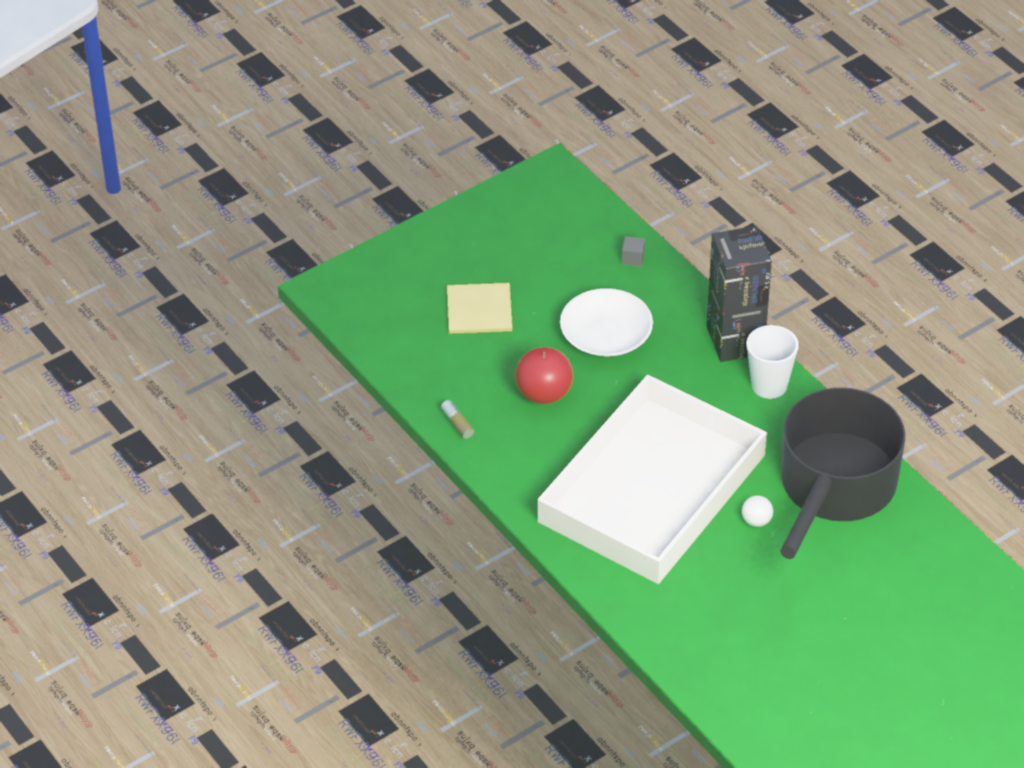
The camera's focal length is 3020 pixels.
Input: how far the battery near <457, 419> from the box near <737, 290>
Roughly is fine.
Output: Estimated: 0.4 m.
Input: Depth reading at the bowl near <606, 322>? Roughly is fine.
Output: About 4.5 m.
Input: Determine the distance from the bowl near <606, 322> to the tray near <652, 478>. Roughly is fine.
Output: 0.3 m or so.
Input: Taking 10 m as the threshold, is the battery near <457, 419> beyond it from the camera? Yes or no?
Output: no
Input: Give me the depth of the tray near <652, 478>. Roughly is fine.
Output: Somewhere near 4.3 m.
Input: Find the distance between the box near <737, 290> and the camera. Roughly is fine.
Output: About 4.3 m.
